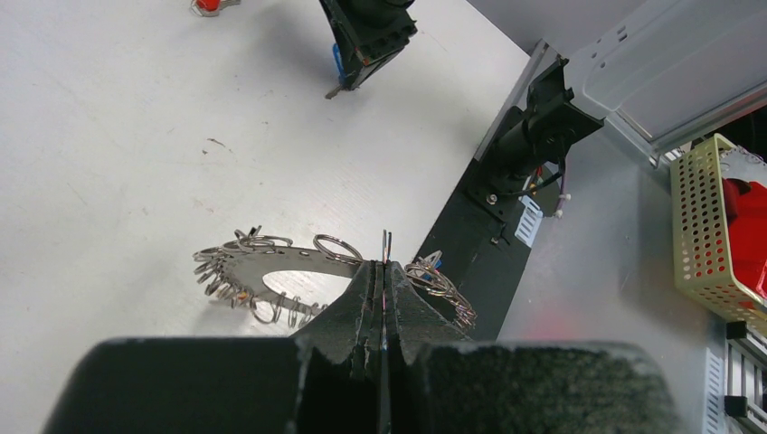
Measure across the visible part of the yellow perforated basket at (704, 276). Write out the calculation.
True size ~ 28.2 cm
Edges: (692, 151), (725, 319)
Size in the image = sqrt((725 - 692)**2 + (319 - 151)**2) = 171 px
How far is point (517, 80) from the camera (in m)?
0.618
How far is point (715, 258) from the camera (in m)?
0.555
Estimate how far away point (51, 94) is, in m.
0.334
